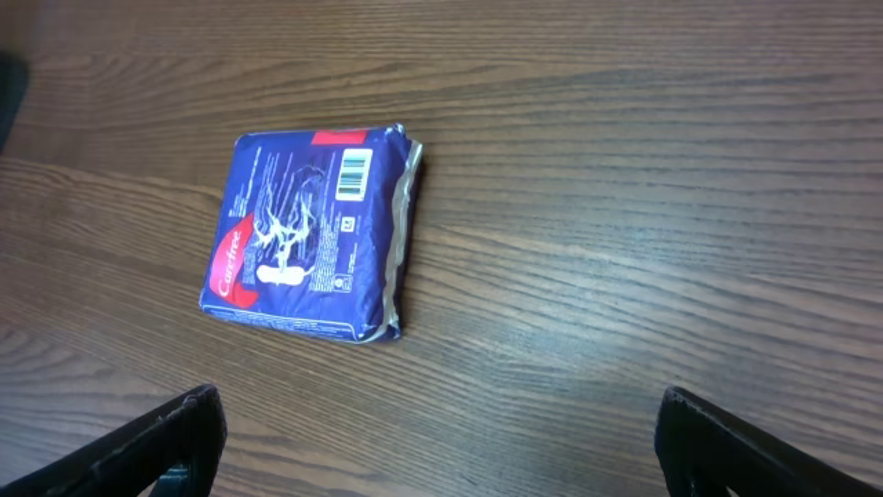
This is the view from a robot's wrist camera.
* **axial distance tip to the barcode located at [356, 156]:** 193 millimetres
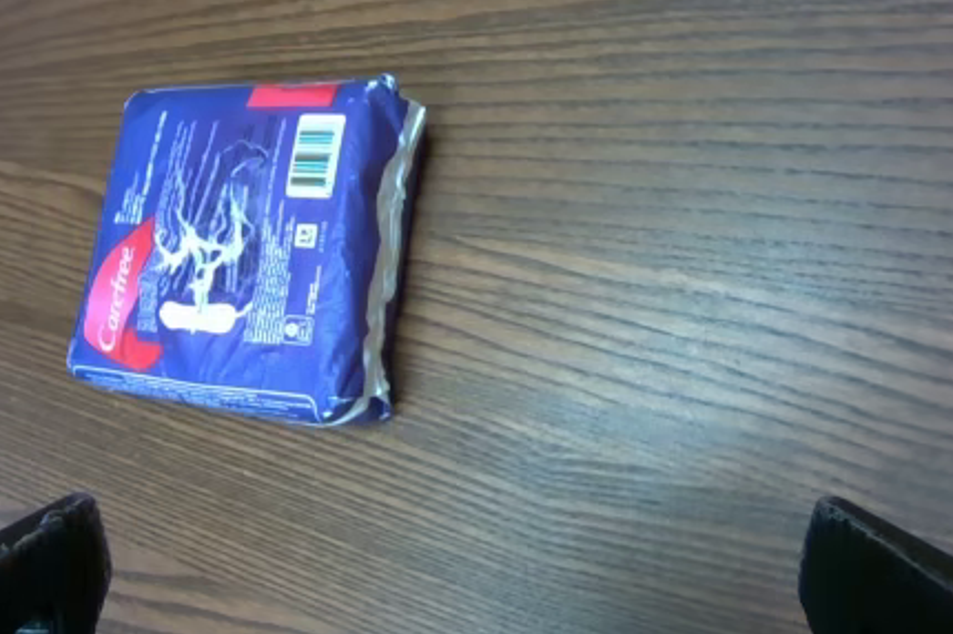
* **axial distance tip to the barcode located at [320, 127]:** 193 millimetres
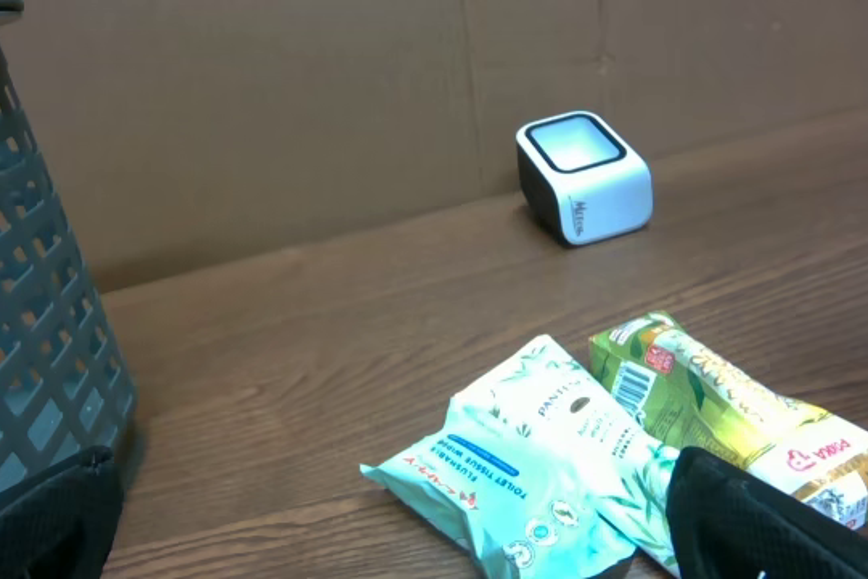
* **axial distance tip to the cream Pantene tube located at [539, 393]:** 167 millimetres
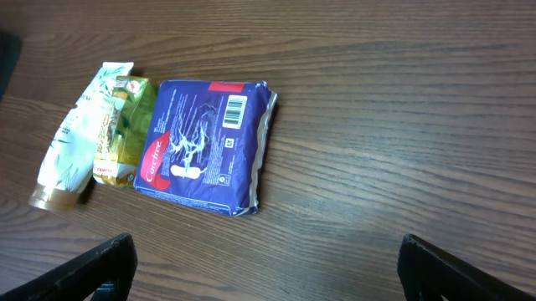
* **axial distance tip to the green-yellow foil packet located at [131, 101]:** 234 millimetres
